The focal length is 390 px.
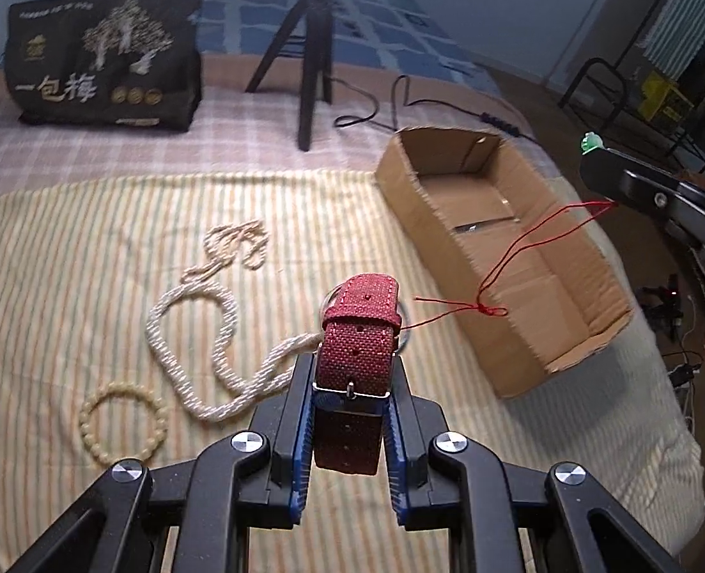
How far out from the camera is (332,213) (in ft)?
1.16

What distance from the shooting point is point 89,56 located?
27.4 centimetres

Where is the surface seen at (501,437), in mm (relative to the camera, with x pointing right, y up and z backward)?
(117, -119, -279)

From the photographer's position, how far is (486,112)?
0.59 m

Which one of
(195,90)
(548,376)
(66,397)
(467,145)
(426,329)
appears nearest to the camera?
(66,397)

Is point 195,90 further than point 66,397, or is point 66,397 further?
point 195,90

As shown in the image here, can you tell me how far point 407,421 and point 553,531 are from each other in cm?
4.3

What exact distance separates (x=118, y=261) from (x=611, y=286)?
0.45 metres

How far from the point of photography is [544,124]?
1.49 m

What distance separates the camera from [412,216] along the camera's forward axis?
33.6 cm

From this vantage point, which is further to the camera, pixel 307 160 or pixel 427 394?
pixel 307 160

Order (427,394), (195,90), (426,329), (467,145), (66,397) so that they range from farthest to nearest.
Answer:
(467,145) → (195,90) → (426,329) → (427,394) → (66,397)

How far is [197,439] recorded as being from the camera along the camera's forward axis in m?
0.22

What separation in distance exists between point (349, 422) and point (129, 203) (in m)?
0.29

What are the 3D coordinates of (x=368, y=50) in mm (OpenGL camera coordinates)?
(31, 438, -639)

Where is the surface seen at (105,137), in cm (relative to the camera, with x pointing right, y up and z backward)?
(-25.5, 15.1, -32.8)

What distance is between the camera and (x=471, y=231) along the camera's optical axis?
0.39 m

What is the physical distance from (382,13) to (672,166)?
248.4 centimetres

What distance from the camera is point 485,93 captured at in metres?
0.65

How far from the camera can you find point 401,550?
216mm

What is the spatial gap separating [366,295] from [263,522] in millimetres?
66

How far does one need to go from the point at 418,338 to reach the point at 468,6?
1.79 m

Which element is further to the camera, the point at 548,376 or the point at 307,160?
the point at 307,160
